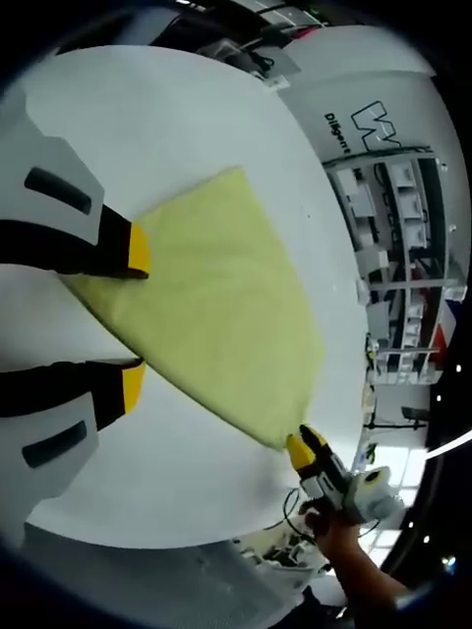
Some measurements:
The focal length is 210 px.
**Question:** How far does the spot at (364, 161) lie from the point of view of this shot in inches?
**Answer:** 56.4 inches

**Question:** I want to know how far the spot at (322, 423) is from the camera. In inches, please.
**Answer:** 16.3 inches

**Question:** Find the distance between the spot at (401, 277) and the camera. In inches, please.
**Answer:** 93.2 inches

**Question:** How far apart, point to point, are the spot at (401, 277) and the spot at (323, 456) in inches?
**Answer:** 128.9 inches

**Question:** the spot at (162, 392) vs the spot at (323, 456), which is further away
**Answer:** the spot at (323, 456)

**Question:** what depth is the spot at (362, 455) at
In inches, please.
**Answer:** 94.8 inches

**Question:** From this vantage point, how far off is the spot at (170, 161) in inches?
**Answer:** 5.6 inches

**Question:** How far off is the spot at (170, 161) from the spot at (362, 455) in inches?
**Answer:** 154.0 inches

